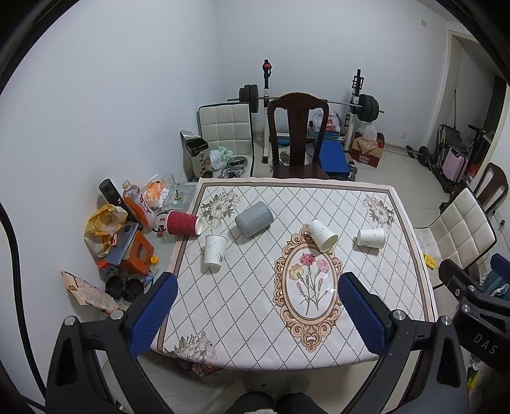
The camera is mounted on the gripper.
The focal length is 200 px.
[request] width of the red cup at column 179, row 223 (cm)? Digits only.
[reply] 7.1
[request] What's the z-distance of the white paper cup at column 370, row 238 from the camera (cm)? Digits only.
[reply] 55.5
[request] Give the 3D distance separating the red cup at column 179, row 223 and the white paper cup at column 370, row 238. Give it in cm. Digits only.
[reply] 63.2
